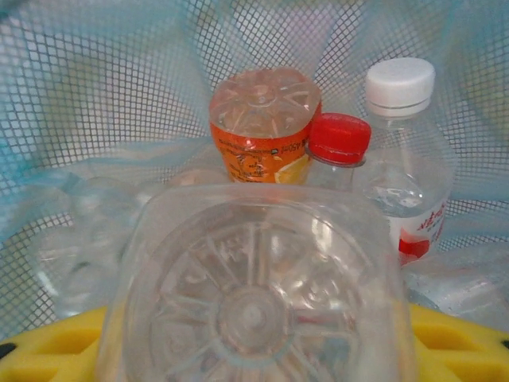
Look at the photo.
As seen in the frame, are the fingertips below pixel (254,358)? No.
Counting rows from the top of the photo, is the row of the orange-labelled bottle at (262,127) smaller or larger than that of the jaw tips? The row number is smaller for the orange-labelled bottle at (262,127).
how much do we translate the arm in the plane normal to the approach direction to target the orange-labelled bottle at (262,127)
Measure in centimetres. To point right at the orange-labelled bottle at (262,127), I need to shift 0.4cm to the right and 3.0cm up.
